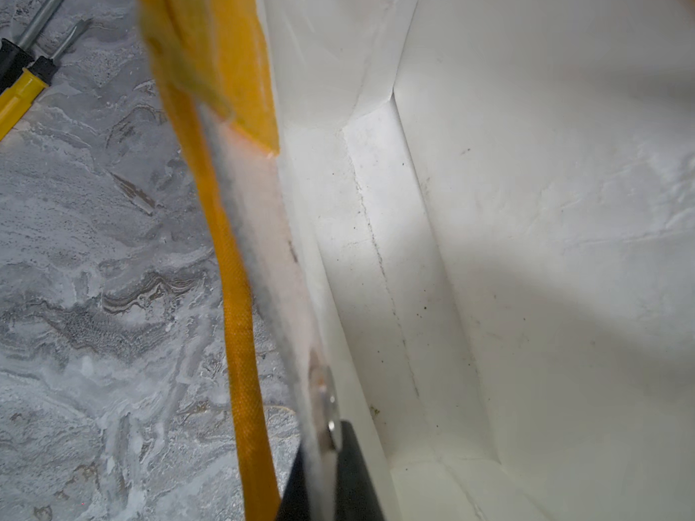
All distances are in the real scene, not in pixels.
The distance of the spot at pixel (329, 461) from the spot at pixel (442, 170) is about 0.224m.
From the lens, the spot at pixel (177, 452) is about 0.267m away.
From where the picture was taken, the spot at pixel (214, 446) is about 0.268m away.
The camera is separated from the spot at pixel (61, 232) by 0.278m.
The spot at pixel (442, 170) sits 0.258m from the camera.
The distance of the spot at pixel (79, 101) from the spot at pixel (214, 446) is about 0.305m.
